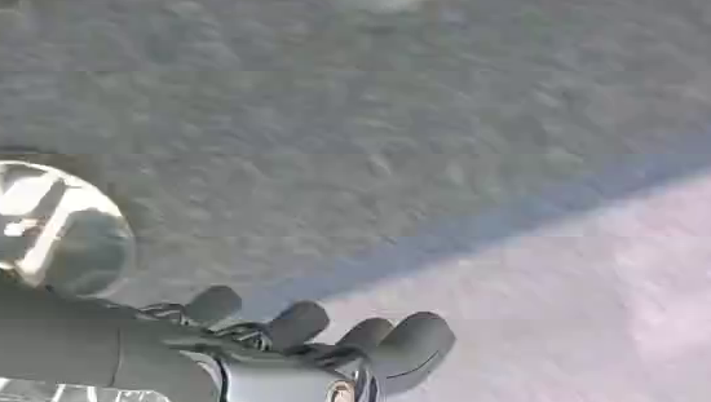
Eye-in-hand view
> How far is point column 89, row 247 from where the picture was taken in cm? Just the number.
105.5
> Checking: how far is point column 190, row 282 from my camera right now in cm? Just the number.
115.0
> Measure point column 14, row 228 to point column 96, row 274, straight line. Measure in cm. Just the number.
18.5
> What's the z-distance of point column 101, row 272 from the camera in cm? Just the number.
109.8
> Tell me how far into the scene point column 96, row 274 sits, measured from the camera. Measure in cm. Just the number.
109.8
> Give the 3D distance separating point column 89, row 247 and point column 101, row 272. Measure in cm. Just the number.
7.0
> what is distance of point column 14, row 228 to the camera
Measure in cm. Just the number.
99.2
